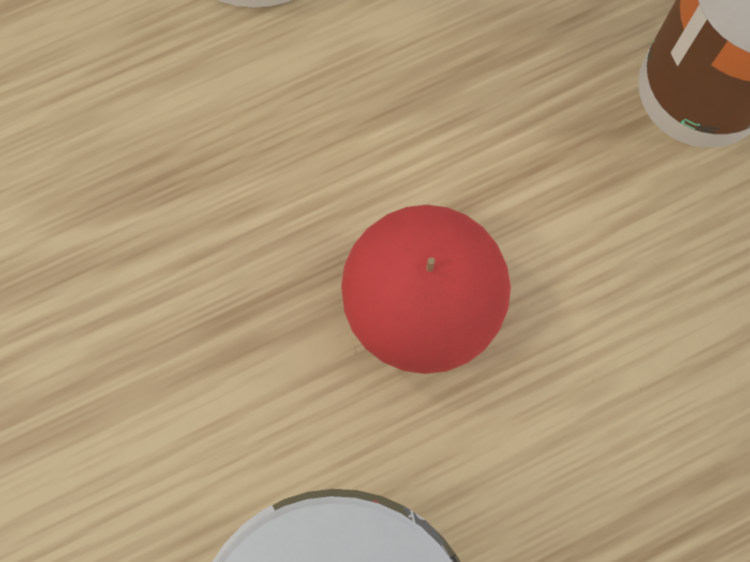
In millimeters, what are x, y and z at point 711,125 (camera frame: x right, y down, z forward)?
(140, -65, 438)

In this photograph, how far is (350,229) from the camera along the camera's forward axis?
17.72 inches

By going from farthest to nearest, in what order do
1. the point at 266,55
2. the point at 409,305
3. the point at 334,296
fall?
1. the point at 266,55
2. the point at 334,296
3. the point at 409,305

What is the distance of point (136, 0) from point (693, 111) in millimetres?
251

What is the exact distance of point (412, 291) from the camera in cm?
38.2

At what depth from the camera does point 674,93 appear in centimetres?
43.3

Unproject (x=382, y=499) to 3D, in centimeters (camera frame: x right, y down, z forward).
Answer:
(0.2, 6.1, 29.4)

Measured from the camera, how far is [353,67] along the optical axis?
1.540 ft

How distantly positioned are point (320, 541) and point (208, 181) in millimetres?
222

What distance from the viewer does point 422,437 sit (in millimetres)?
428

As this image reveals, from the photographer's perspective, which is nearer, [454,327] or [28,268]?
[454,327]

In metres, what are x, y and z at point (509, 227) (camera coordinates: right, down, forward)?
(0.058, -0.023, 0.451)

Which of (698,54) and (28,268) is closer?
(698,54)

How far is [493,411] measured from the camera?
430 millimetres

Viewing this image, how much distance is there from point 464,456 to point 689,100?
0.172 metres

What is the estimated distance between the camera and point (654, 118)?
1.510 feet

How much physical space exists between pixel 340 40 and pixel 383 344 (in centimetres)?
15.6

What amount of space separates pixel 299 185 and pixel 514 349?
0.380 feet

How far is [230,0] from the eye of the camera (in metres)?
0.470

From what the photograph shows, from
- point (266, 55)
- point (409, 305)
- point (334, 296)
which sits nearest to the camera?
point (409, 305)

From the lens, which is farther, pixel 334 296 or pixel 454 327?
pixel 334 296

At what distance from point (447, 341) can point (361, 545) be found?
4.99 inches

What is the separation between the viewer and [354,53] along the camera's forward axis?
471 mm
